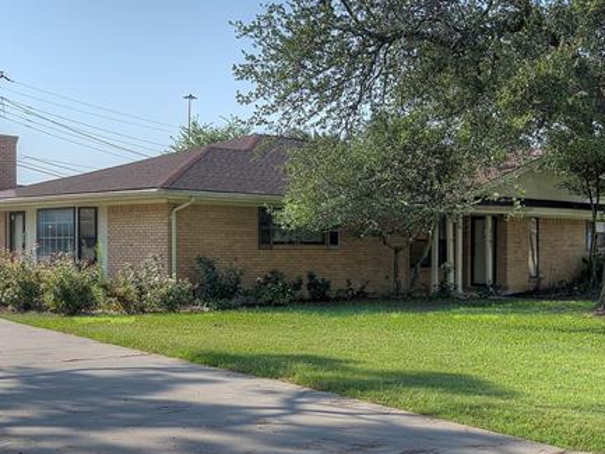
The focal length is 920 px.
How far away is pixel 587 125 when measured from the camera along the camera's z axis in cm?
1752

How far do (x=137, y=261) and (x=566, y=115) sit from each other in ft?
33.2

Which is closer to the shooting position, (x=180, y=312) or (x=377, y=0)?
(x=377, y=0)

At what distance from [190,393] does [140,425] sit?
150 cm

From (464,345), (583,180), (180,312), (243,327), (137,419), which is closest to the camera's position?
(137,419)

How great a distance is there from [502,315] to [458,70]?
551 centimetres

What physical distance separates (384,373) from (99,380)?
3011 mm

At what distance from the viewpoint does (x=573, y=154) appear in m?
20.6

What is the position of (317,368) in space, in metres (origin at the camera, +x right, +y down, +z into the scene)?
(0.19, 1.59, 10.33)

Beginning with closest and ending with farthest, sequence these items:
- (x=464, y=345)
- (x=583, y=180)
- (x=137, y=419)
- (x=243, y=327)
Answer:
(x=137, y=419) → (x=464, y=345) → (x=243, y=327) → (x=583, y=180)

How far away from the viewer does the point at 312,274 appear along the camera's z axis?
71.1 feet

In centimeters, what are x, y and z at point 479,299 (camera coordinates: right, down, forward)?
(433, 177, 2195)

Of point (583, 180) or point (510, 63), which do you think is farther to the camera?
point (583, 180)

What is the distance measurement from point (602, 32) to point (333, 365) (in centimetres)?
698

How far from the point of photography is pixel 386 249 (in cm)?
2308

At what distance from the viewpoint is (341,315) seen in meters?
17.6

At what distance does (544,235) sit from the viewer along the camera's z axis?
25.3 m

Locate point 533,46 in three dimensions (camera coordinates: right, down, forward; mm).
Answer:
(3486, -2730, 13583)

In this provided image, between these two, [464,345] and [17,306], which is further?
[17,306]

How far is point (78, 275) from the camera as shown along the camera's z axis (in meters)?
18.5

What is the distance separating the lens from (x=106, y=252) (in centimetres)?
2173

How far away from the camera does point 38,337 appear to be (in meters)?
14.2

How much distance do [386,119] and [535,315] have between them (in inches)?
210
